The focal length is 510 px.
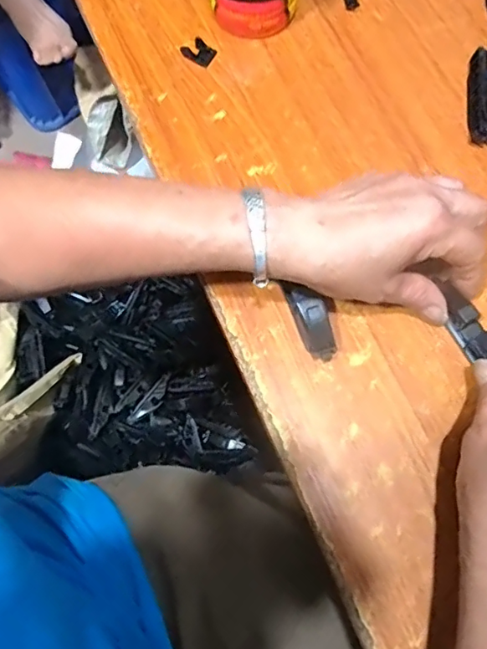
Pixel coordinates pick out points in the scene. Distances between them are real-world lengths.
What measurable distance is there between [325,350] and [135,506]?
0.200 metres

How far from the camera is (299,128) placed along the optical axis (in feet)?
1.311

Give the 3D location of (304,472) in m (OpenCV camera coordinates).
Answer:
(0.037, 0.092, 0.318)

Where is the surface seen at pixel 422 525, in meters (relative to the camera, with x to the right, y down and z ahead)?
(0.106, 0.120, 0.307)

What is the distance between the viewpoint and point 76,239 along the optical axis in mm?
284

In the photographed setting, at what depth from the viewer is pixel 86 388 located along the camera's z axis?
67.7 centimetres

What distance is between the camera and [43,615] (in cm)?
25.2

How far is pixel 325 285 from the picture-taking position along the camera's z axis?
0.299 meters

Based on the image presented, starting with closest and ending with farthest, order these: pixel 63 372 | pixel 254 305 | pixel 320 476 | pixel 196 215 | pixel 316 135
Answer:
1. pixel 196 215
2. pixel 320 476
3. pixel 254 305
4. pixel 316 135
5. pixel 63 372

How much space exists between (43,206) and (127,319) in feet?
1.482

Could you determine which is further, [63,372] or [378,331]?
[63,372]

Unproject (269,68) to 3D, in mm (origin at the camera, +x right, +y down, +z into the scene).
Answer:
(21, -206, 415)

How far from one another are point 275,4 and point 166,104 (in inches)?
4.43

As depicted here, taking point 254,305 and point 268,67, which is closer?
point 254,305

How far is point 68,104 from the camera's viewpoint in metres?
1.109

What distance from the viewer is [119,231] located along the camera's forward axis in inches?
11.16

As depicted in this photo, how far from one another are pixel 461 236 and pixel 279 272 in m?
0.105

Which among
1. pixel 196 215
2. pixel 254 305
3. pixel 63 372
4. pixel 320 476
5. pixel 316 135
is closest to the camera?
pixel 196 215

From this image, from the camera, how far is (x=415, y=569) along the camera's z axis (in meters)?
0.298

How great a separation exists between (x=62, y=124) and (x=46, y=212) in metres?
0.993

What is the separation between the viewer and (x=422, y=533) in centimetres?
30.5

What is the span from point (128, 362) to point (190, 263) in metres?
0.436

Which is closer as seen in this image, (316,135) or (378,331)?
(378,331)
